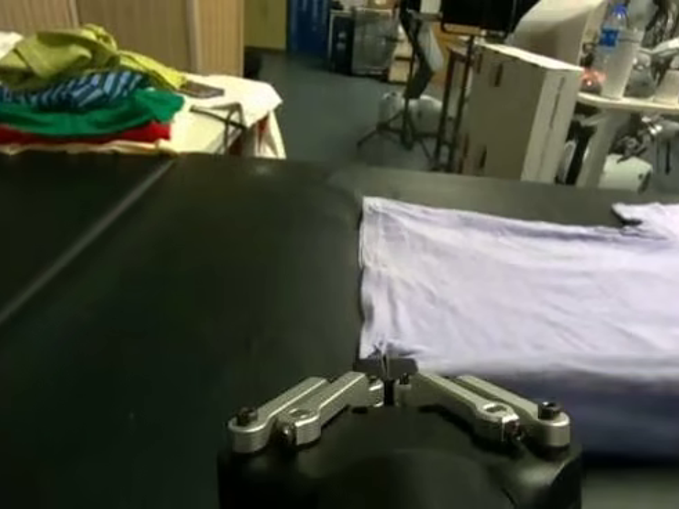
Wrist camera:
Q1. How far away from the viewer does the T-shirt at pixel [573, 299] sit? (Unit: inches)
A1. 15.8

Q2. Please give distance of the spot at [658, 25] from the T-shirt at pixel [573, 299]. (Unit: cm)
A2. 291.7

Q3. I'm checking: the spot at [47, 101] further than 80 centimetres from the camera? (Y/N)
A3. N.

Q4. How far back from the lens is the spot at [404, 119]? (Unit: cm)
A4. 340.0

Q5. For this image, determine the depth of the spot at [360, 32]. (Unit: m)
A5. 5.738

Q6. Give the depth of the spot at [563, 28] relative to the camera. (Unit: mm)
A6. 2234

